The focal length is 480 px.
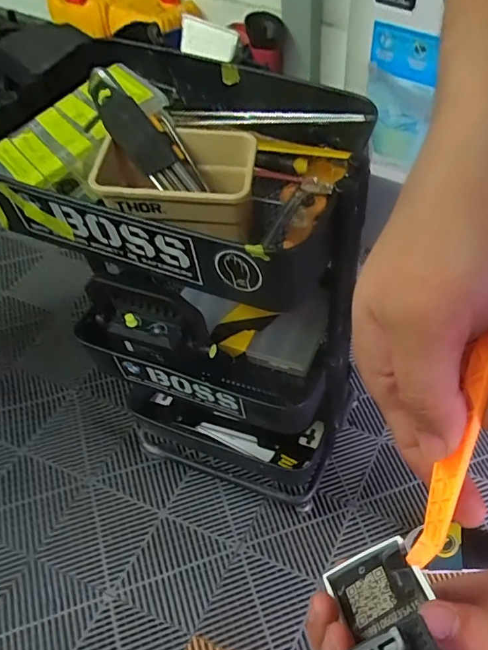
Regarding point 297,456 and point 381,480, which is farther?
point 381,480

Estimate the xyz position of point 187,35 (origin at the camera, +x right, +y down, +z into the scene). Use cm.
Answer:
(-12.1, -76.8, 158.1)

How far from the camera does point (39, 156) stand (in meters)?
0.617

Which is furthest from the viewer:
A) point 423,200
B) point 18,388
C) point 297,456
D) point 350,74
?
point 18,388

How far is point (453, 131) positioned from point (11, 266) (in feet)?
5.368

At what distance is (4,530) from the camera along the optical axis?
1.068 m

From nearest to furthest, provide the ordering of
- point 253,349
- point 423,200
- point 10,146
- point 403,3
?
point 423,200 < point 10,146 < point 253,349 < point 403,3

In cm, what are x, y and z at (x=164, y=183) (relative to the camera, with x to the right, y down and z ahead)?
(-7.5, -14.3, 59.3)

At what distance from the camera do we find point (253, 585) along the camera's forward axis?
93.4 cm

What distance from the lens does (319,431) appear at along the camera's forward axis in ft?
3.199

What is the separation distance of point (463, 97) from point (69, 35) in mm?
1735

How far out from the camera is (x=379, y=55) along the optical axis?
1.118 m

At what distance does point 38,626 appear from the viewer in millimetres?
929

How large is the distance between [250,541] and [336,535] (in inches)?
7.62

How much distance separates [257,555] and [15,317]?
0.952 meters

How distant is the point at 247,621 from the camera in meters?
0.886

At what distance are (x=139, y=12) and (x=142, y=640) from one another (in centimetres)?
164.2

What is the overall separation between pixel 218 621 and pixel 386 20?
4.170 ft

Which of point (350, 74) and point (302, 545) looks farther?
point (350, 74)

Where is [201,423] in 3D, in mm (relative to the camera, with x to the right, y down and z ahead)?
(-79, 221, 1021)

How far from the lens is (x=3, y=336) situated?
145.7 cm

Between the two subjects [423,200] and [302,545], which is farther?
[302,545]

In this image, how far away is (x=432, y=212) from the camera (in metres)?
0.144
